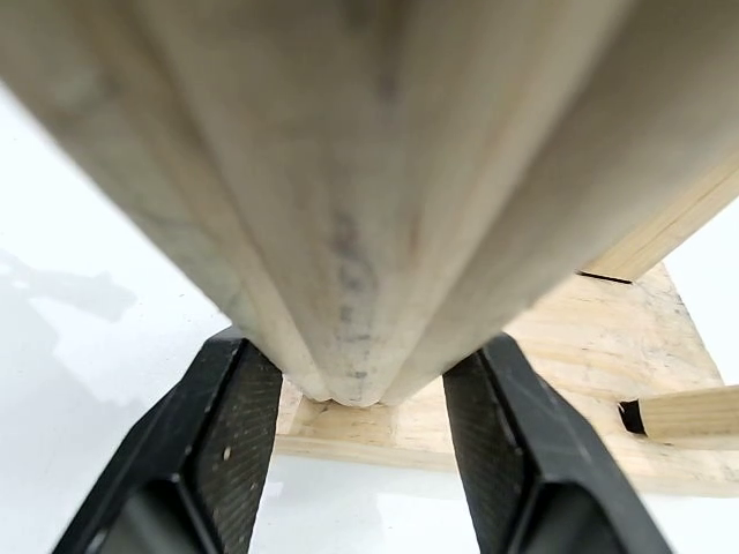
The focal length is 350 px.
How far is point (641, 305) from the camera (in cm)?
17.7
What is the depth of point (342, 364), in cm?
6.9
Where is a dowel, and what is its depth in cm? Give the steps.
Location: (682, 416)
Endpoints: (677, 392), (677, 446)
Apparent span = 446 - 392 = 54 px
Real span ≈ 2.1 cm
Distance from the camera = focal length × real span / apparent span = 350 × 2.1 / 54 = 13.6 cm
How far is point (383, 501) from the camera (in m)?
0.132
